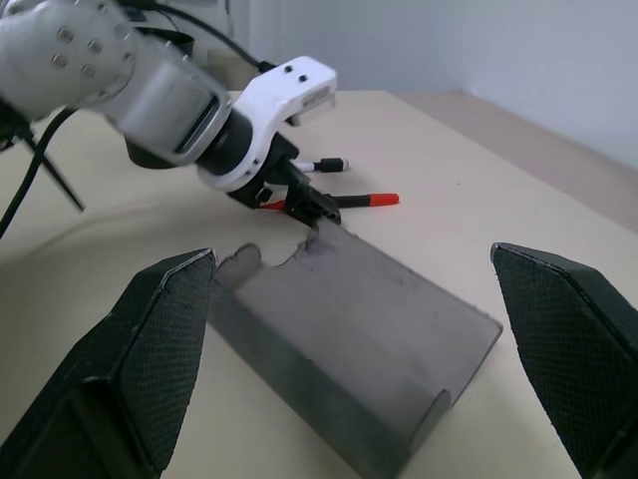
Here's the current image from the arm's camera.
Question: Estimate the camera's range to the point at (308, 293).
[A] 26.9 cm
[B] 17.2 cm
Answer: [A] 26.9 cm

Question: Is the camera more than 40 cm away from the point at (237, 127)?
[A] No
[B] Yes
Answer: [A] No

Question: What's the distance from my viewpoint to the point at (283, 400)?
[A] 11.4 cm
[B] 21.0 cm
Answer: [B] 21.0 cm

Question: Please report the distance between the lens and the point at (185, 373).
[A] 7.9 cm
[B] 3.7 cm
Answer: [A] 7.9 cm

